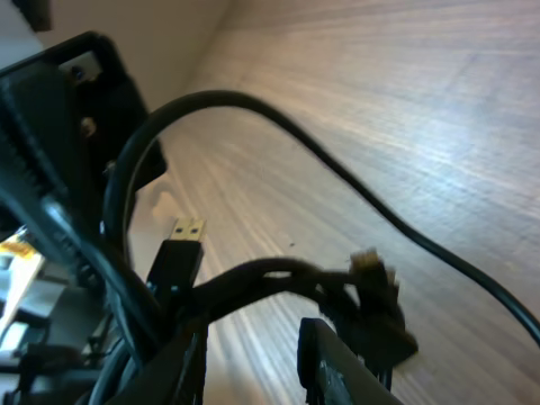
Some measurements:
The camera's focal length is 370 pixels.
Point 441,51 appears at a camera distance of 32 centimetres.
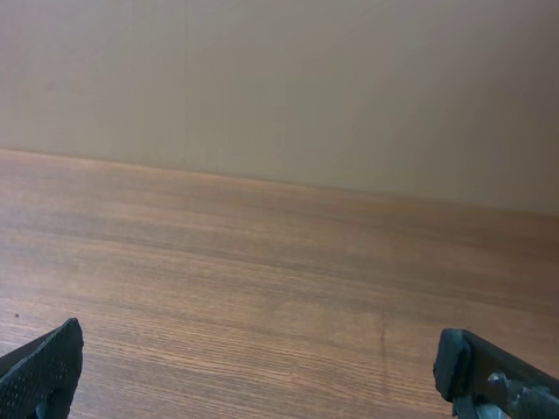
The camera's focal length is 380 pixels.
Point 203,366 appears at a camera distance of 30 centimetres.
